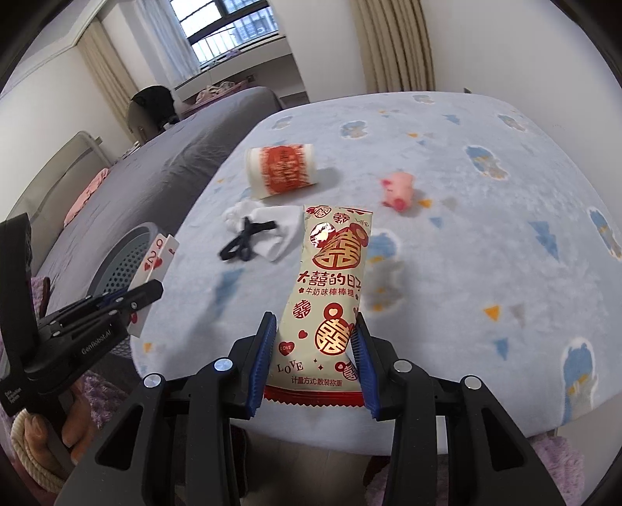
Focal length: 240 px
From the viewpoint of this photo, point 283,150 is twenty-six centimetres away.
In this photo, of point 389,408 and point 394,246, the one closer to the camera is point 389,408.
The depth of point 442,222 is twenty-one centimetres.
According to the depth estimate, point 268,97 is ninety-five centimetres from the camera.
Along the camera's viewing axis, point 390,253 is twenty-one centimetres out.
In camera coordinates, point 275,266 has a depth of twenty-four centimetres.
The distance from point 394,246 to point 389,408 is seventeen centimetres.
